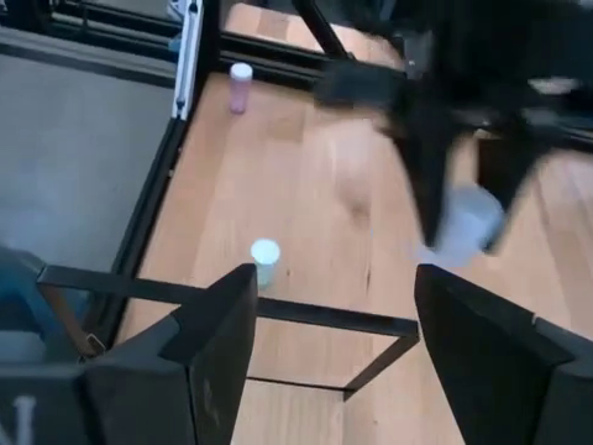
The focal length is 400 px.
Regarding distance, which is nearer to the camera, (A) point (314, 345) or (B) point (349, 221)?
(A) point (314, 345)

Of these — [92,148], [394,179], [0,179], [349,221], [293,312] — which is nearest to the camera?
[293,312]

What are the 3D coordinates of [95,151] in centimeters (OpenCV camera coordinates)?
(-74.1, -26.2, 146.3)

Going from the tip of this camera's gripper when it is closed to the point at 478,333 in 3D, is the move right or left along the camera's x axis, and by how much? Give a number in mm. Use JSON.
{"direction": "right", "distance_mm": 26}

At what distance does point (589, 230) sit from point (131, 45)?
694mm

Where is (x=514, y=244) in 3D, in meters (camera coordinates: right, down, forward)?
(0.274, 0.027, 0.503)

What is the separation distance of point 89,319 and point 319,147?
340mm

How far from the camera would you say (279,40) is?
0.646m

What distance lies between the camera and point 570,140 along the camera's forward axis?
2.028ft

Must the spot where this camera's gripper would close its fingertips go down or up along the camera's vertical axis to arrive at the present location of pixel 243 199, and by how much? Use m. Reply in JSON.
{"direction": "up", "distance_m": 0.045}

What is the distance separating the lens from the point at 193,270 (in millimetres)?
407

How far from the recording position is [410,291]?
1.443 ft

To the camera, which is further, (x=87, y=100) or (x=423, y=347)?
(x=87, y=100)

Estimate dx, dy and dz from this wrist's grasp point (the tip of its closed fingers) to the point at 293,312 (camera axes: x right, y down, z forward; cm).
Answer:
(-1.1, 2.8, 9.8)

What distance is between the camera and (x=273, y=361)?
37.2cm

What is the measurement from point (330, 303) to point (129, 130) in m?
1.392

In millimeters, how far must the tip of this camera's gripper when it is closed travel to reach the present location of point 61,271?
154

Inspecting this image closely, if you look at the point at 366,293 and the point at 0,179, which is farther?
the point at 0,179

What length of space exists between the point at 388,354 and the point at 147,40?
1.819 ft

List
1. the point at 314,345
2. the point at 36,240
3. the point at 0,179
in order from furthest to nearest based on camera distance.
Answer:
1. the point at 0,179
2. the point at 36,240
3. the point at 314,345

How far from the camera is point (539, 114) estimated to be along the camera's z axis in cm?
21.8

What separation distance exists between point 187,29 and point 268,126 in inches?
6.02

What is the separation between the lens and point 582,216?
55.3 cm

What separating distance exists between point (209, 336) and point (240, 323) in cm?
2.2

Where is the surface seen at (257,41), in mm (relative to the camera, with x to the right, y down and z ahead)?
(-59, -277, 609)

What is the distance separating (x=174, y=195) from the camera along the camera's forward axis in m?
0.452

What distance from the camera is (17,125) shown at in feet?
4.808
